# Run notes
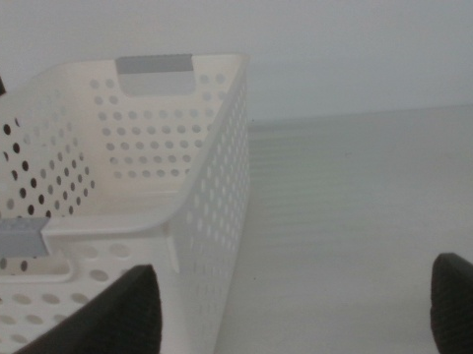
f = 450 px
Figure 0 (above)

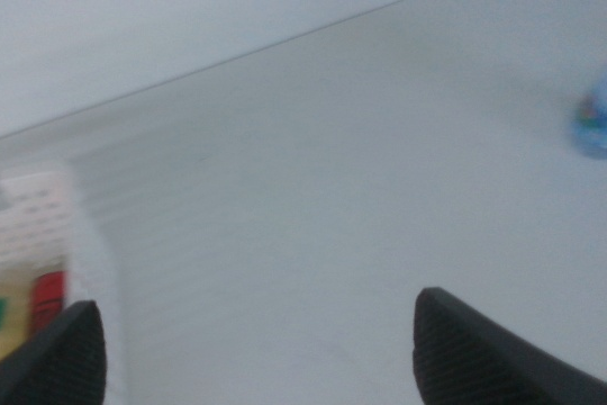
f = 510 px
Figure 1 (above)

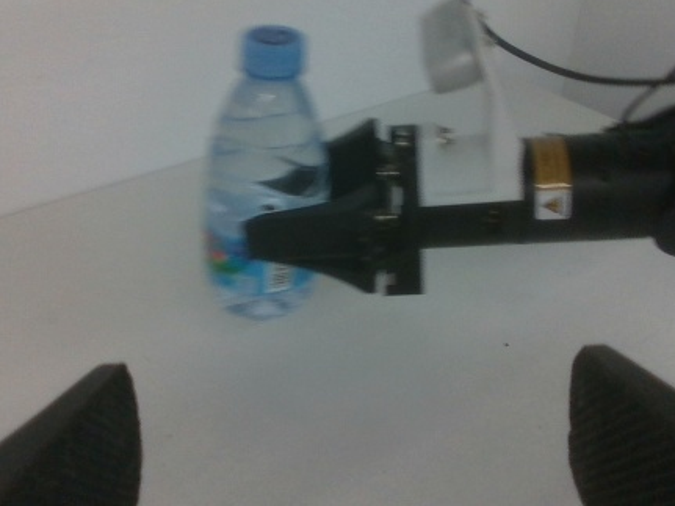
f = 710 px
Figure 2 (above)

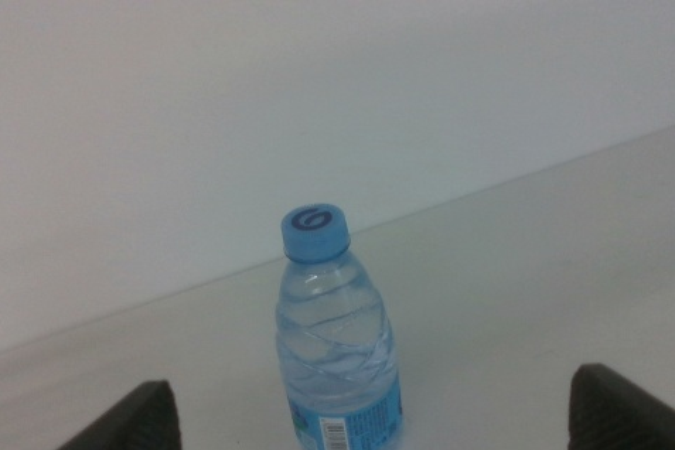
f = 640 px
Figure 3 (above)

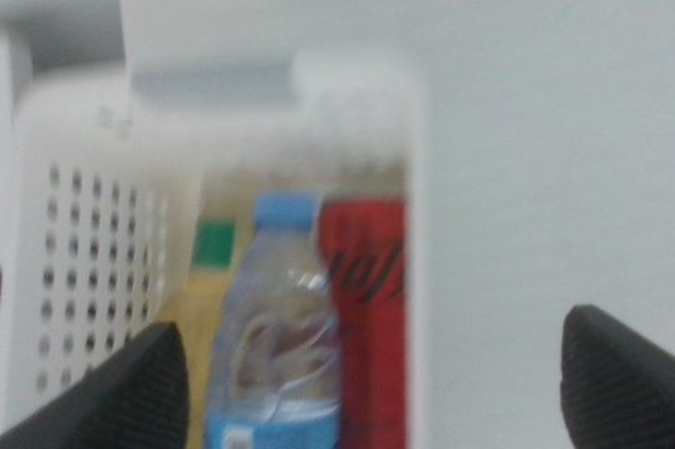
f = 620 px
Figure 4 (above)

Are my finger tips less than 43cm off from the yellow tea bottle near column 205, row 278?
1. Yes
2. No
1.

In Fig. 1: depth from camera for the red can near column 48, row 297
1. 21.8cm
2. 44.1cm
2.

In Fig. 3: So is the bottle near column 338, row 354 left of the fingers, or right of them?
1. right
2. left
2.

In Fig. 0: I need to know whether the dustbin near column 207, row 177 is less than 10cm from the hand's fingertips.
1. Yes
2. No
2.

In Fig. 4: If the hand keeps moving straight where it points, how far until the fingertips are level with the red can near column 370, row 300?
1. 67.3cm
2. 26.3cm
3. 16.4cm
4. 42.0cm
3.

